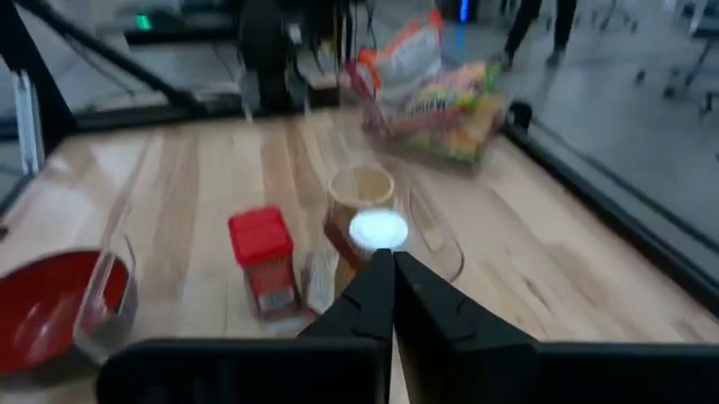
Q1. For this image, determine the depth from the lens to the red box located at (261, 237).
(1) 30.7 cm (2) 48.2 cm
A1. 1

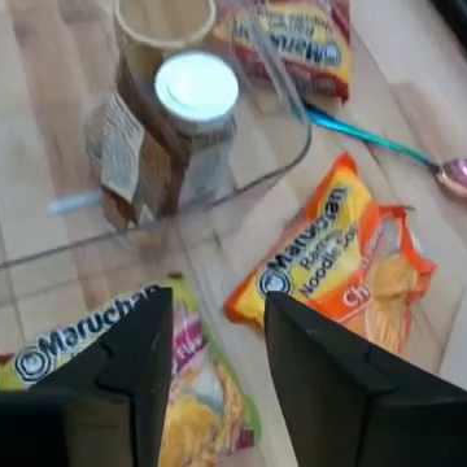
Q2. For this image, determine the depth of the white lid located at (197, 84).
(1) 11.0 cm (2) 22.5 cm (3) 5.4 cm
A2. 2

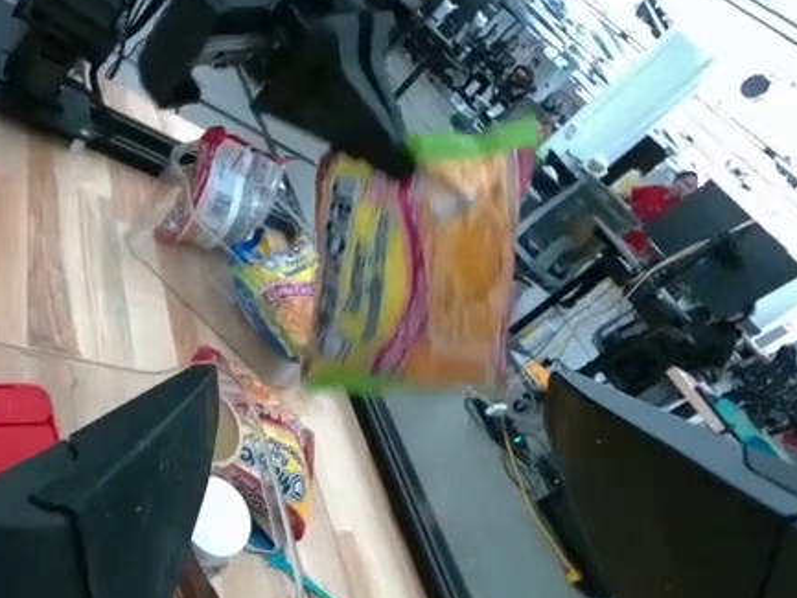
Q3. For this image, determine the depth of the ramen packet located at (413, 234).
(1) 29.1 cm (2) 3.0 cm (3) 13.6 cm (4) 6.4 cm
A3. 1

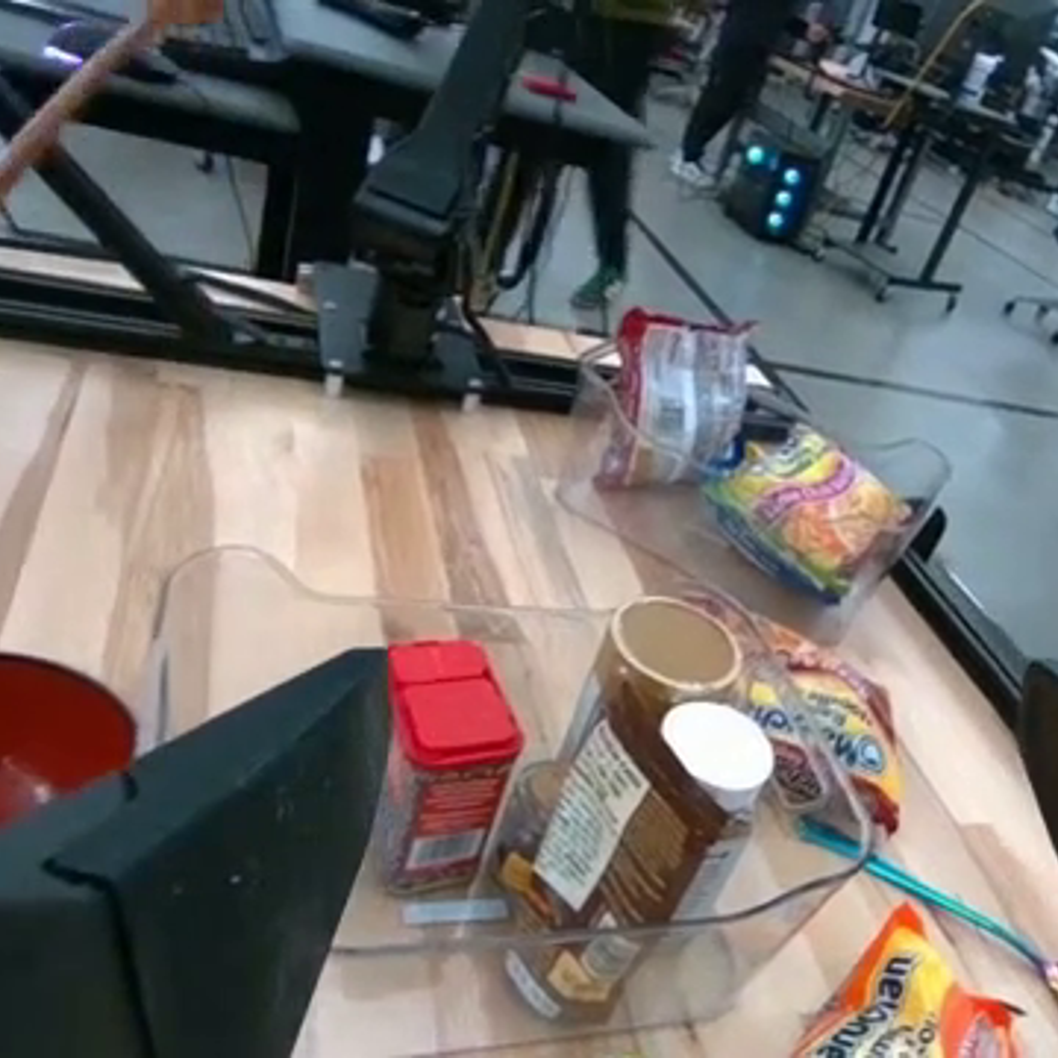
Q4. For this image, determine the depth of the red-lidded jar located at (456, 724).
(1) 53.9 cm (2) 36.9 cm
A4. 2

